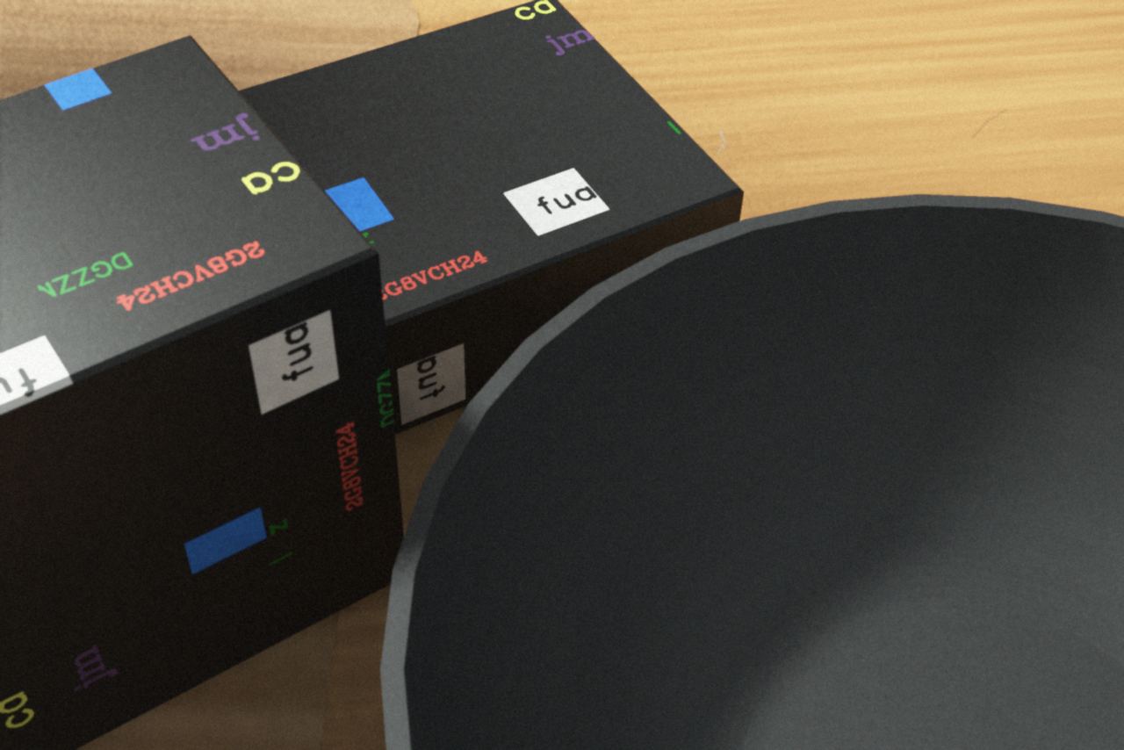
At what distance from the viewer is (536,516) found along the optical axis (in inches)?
9.28

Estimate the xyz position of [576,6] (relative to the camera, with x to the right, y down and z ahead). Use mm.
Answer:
(4, -93, 384)

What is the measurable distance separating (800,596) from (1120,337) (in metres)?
0.07

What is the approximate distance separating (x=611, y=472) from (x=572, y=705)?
0.04m

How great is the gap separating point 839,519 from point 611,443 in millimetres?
46

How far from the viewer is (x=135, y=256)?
206 mm

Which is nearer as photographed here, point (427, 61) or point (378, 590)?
point (378, 590)

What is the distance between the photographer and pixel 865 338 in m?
0.27

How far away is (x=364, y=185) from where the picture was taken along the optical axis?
0.29 meters

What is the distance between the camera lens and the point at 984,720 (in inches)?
9.66

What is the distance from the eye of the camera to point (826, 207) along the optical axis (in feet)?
0.85

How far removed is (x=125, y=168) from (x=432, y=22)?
0.17 metres

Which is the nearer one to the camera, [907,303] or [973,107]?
[907,303]

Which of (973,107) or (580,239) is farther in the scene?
(973,107)

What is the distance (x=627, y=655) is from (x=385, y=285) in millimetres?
79

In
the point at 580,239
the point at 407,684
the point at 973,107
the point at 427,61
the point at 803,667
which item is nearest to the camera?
the point at 407,684

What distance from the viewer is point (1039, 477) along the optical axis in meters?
0.27

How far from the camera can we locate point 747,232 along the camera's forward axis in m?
0.25

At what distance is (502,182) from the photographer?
29.0 centimetres

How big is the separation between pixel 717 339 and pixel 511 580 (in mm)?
58

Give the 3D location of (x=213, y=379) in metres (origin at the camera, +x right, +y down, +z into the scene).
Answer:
(-0.047, 0.001, 0.205)

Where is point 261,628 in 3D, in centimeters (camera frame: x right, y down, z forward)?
(-4.9, 4.1, 24.9)

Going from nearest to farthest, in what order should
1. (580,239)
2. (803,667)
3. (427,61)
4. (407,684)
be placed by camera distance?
(407,684)
(803,667)
(580,239)
(427,61)
